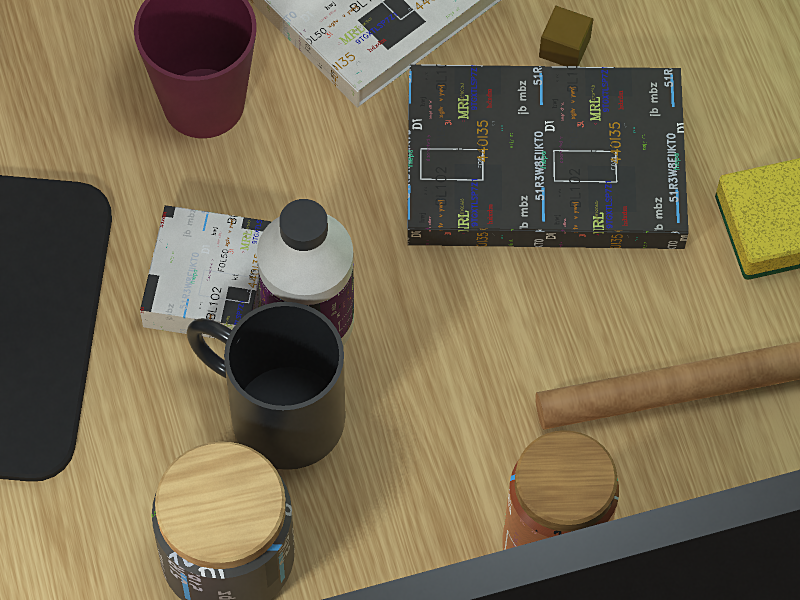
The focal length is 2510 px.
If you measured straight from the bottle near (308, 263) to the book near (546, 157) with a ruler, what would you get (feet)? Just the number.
0.7
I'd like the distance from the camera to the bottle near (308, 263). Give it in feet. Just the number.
5.1
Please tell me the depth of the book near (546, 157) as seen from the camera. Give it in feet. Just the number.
5.6
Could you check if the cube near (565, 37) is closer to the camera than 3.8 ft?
nope
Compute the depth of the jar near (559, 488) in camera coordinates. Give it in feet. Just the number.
4.9
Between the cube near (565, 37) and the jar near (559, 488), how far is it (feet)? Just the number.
1.3
